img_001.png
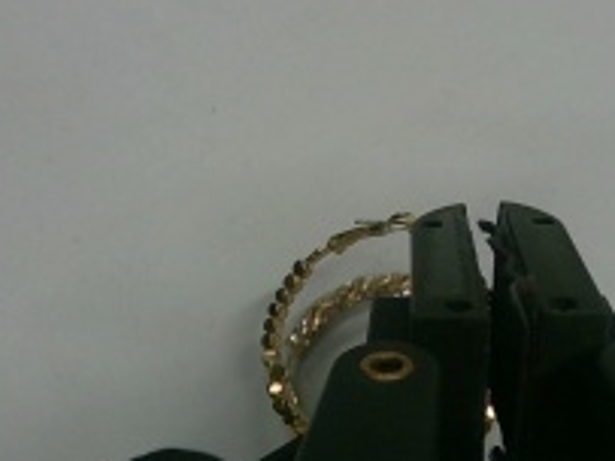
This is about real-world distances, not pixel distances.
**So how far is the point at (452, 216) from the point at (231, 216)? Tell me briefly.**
My estimate is 6.7 cm.

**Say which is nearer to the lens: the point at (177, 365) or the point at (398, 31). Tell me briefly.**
The point at (177, 365), I think.

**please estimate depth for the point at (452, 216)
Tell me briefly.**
It's 10.3 cm away.

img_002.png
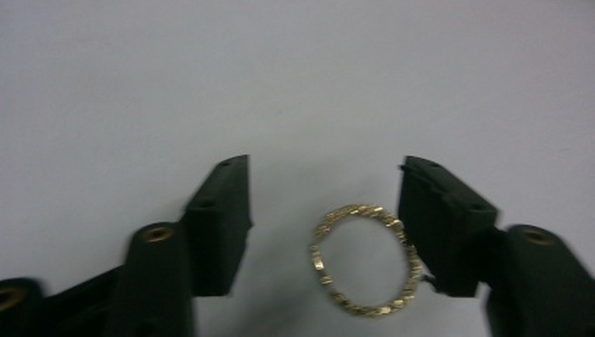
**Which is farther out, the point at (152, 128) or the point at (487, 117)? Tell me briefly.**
Looks like the point at (487, 117).

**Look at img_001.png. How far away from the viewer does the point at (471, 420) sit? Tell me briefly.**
Roughly 7.6 cm from the viewpoint.

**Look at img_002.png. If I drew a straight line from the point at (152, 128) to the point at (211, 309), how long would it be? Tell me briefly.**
9.1 cm

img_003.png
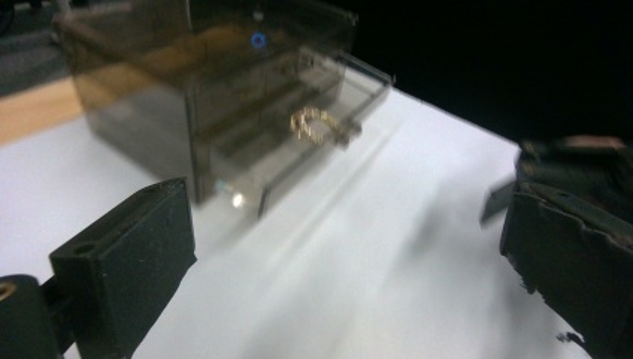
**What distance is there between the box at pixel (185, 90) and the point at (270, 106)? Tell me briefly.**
roughly 10.1 cm

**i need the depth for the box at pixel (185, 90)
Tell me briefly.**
Somewhere near 19.1 cm.

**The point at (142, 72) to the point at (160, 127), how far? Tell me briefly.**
About 3.9 cm, straight-line.

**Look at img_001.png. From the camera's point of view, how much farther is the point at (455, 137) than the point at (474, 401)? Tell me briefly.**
Looks like 8.5 cm.

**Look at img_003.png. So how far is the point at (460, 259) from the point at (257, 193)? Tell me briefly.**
Roughly 18.5 cm.

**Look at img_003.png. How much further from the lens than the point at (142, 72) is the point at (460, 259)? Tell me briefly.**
Looks like 7.5 cm.

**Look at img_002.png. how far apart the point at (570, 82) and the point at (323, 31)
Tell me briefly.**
It's about 16.4 cm.

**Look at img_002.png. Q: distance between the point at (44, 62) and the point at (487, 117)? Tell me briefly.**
That's roughly 25.2 cm.

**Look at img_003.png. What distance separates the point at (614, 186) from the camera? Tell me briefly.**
20.2 cm from the camera.

